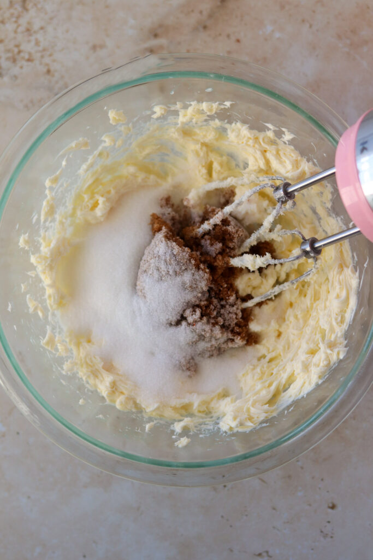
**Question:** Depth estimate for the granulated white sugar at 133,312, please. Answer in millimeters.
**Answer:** Estimated at 318 mm.

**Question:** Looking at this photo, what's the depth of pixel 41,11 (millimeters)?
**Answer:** Close to 333 mm.

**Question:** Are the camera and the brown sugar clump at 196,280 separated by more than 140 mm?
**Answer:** Yes

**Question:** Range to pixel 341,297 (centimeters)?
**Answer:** The depth is 30 cm.

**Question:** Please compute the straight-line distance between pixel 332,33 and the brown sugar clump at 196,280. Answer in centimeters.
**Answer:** Just about 16 cm.

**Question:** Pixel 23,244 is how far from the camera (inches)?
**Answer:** 12 in or so.

